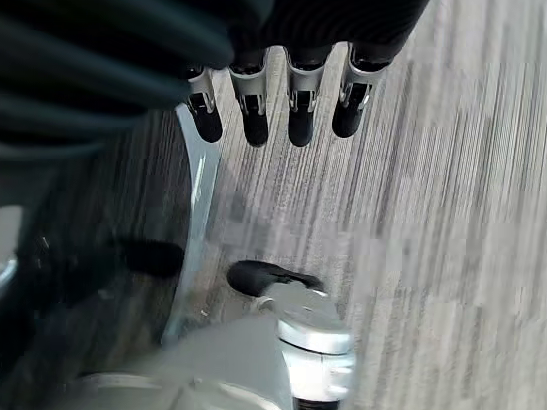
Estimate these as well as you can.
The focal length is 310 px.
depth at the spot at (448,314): 645 millimetres
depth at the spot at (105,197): 231 millimetres
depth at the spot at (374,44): 83 millimetres
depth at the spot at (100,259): 247 millimetres
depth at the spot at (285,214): 648 millimetres
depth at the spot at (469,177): 687 millimetres
